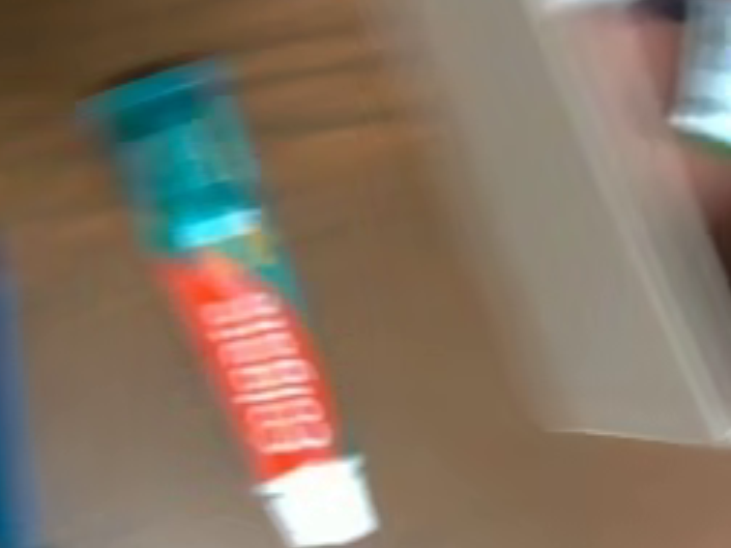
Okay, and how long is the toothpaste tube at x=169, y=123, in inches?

About 5.8 inches.

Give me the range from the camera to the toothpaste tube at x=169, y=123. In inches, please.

About 10.7 inches.

